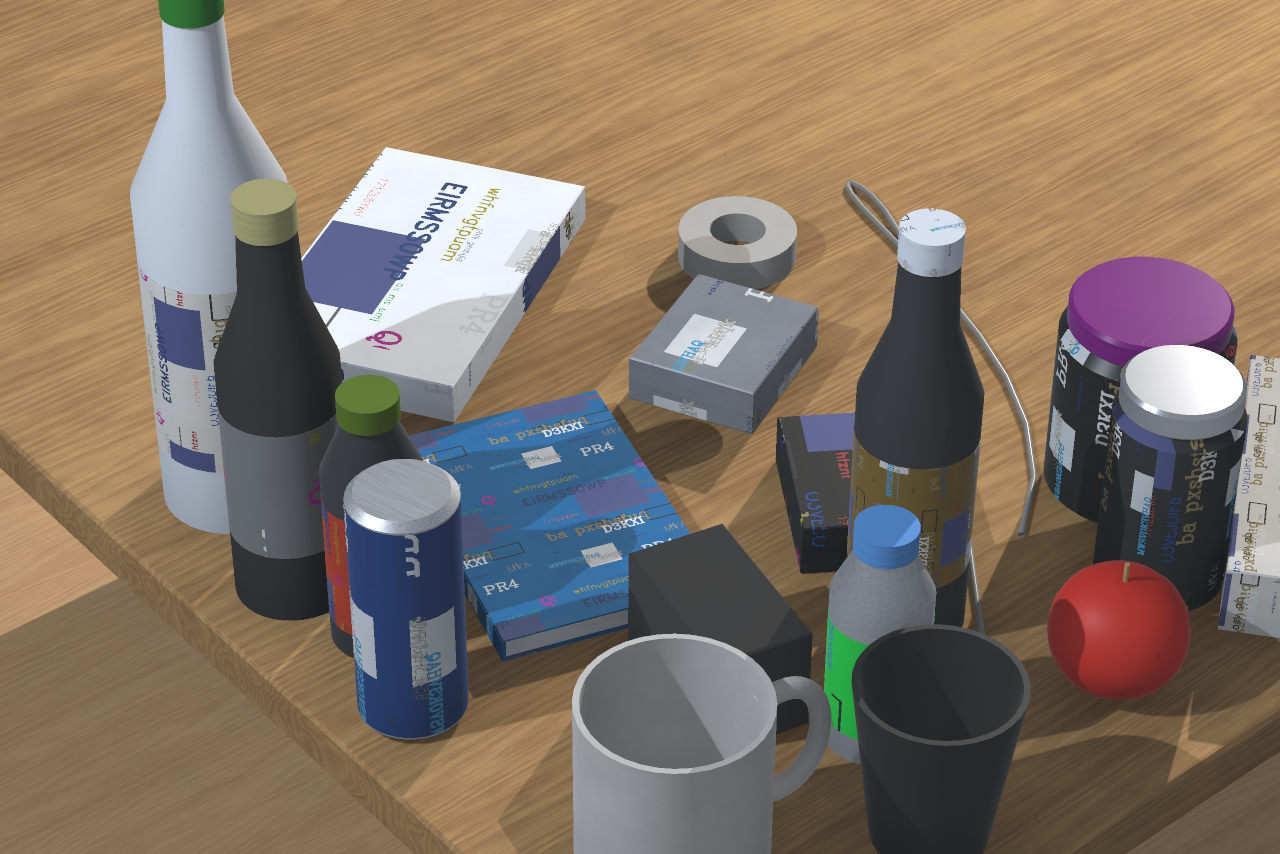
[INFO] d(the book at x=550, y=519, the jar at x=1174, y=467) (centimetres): 32
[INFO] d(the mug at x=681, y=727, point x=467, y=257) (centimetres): 42
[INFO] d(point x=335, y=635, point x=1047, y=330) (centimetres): 46
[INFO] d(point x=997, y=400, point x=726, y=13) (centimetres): 43
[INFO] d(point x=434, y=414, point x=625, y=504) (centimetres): 14
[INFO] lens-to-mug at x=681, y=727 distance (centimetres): 143
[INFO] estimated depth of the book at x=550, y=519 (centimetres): 160
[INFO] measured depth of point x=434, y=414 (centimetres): 168
